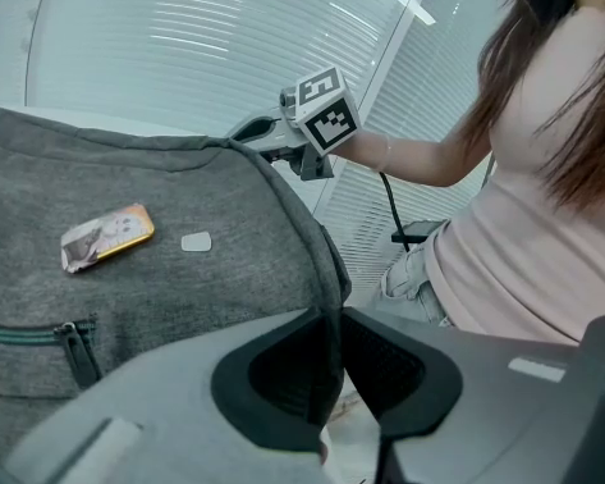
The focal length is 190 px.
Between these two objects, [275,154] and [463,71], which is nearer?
[275,154]

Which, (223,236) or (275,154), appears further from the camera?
(275,154)

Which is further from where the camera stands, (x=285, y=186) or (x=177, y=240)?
(x=285, y=186)

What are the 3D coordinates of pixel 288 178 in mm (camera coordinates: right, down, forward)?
(-46, -194, 574)

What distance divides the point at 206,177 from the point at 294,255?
13.7 cm

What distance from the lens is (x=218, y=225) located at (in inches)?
6.14

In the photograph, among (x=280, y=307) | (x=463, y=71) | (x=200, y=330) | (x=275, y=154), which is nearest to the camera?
(x=200, y=330)

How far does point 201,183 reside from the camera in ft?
0.613

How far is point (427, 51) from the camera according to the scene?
34.0cm

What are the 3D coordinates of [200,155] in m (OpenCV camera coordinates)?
(-0.126, -0.099, 0.208)

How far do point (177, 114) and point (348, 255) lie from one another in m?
0.809

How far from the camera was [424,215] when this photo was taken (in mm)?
802

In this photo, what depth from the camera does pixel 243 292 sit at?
4.78 inches

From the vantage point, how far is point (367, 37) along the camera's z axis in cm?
32.7

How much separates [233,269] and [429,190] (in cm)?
86.3

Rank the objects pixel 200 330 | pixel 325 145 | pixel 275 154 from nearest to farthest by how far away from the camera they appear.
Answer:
pixel 200 330 < pixel 325 145 < pixel 275 154

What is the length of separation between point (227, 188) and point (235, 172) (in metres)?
0.025

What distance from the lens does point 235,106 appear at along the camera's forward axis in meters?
0.422

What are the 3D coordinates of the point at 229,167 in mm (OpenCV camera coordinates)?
(-82, -80, 199)

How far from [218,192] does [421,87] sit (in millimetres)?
677

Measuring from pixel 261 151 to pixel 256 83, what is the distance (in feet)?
1.103

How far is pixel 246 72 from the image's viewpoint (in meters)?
0.369

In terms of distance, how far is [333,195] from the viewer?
64.0 centimetres
